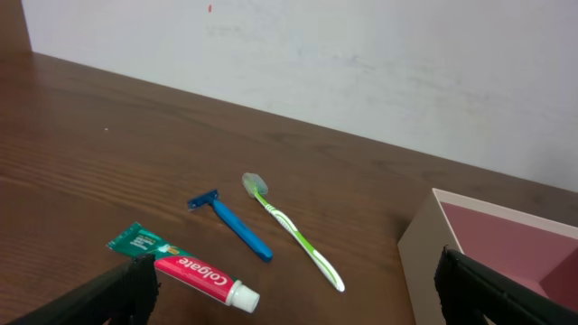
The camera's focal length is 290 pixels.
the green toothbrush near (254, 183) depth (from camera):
385 millimetres
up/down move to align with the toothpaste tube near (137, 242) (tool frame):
down: 115 millimetres
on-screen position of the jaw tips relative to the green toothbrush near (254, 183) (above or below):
below
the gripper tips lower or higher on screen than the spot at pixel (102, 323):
higher
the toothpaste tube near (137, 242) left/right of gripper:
left
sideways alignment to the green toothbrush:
left: 49 millimetres
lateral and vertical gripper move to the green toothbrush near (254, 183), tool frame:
left: 49 millimetres, then down: 121 millimetres
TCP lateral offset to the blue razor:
left: 98 millimetres
